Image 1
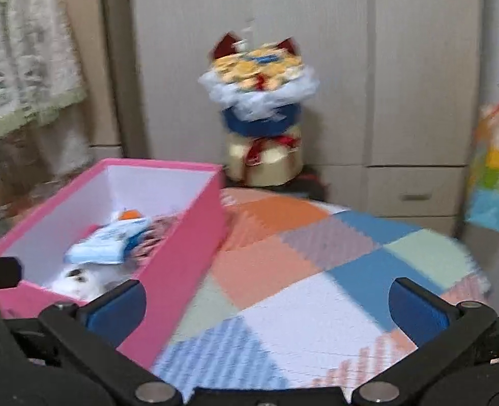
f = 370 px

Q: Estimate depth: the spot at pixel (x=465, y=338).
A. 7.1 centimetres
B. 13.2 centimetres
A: A. 7.1 centimetres
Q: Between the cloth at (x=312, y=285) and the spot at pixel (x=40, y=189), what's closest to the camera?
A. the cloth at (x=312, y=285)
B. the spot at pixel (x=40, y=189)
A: A. the cloth at (x=312, y=285)
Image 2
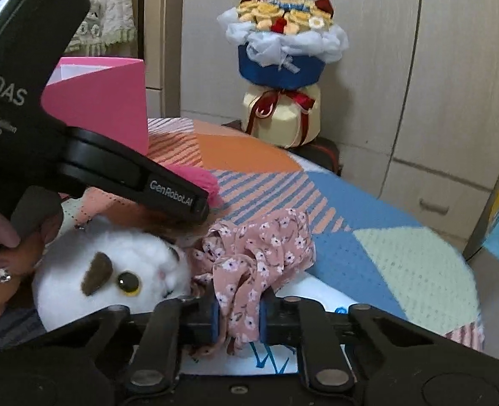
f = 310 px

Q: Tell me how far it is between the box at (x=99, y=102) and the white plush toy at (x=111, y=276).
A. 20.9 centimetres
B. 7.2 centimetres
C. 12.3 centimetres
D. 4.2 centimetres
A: A. 20.9 centimetres
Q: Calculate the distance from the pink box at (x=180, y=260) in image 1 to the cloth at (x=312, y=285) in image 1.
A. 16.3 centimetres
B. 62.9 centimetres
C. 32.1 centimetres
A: A. 16.3 centimetres
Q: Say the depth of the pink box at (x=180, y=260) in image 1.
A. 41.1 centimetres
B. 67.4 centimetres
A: A. 41.1 centimetres
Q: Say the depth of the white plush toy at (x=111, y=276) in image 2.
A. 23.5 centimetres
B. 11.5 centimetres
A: B. 11.5 centimetres
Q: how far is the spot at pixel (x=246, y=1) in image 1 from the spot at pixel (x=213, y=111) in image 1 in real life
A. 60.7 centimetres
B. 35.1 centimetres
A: B. 35.1 centimetres
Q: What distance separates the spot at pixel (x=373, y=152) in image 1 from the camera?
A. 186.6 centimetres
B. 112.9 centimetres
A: B. 112.9 centimetres
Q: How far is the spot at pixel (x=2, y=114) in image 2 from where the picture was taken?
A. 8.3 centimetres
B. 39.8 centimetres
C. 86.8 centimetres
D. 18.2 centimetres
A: A. 8.3 centimetres
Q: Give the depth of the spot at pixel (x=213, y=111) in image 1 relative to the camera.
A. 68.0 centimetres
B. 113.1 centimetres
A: B. 113.1 centimetres
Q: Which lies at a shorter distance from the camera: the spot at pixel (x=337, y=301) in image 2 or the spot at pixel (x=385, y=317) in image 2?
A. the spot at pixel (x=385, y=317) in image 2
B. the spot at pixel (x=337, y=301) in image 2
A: A. the spot at pixel (x=385, y=317) in image 2
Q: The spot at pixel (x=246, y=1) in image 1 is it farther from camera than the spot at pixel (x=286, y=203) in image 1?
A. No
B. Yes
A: B. Yes
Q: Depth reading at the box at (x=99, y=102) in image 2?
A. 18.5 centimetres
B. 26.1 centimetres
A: B. 26.1 centimetres
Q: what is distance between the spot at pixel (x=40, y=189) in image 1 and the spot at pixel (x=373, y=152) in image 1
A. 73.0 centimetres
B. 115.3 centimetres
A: B. 115.3 centimetres
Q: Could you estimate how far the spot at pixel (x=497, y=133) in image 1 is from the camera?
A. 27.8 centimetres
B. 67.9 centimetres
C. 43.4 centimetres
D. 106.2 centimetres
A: B. 67.9 centimetres
